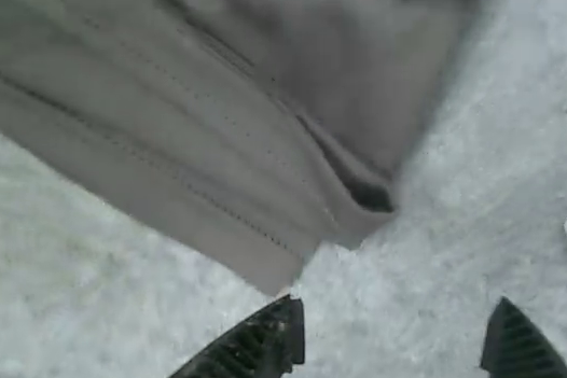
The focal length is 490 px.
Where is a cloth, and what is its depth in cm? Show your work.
Position in the image: (248, 123)
Edge pixels: (19, 144), (411, 144)
Size in pixels = 411 - 19 = 392 px
Real size ≈ 11.9 cm
Distance = focal length × real size / size in pixels = 490 × 11.9 / 392 = 14.9 cm
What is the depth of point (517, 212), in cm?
15.2
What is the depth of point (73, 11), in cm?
13.2
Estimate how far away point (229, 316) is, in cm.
17.9
